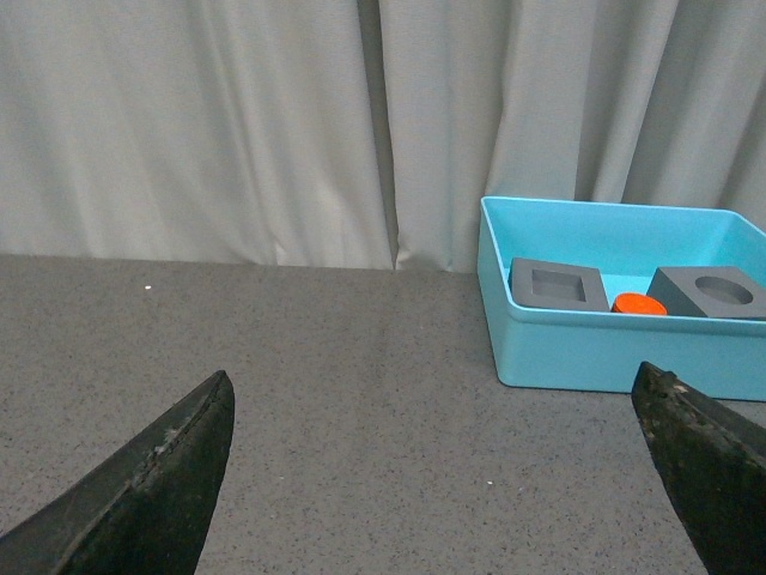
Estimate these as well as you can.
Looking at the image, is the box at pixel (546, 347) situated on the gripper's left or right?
That's right.
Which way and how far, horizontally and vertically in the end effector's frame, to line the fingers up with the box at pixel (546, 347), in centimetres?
Shift 13.8 cm right and 19.0 cm down.
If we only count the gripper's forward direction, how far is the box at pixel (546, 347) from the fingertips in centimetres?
Around 26.9 cm to go.
